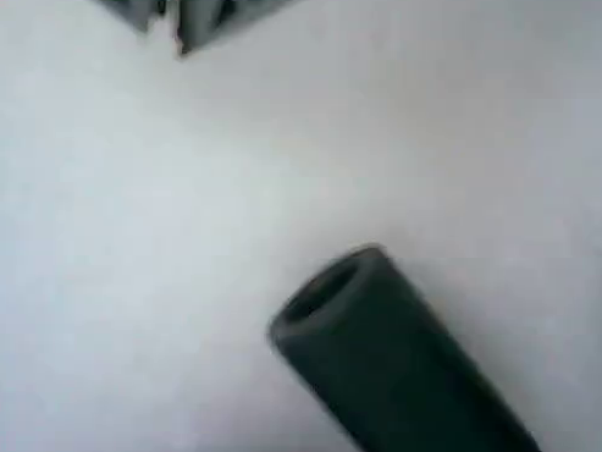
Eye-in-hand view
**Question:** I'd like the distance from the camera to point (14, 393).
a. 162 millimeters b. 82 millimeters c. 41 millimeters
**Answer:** a.

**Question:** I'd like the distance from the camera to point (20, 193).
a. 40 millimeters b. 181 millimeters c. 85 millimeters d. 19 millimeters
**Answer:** b.

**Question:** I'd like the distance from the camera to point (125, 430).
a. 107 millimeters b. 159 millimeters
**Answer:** b.

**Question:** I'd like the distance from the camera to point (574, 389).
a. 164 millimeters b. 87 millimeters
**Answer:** a.

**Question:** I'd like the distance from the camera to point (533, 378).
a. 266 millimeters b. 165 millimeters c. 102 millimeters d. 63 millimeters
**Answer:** b.

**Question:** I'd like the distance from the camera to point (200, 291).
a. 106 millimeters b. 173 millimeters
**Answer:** b.

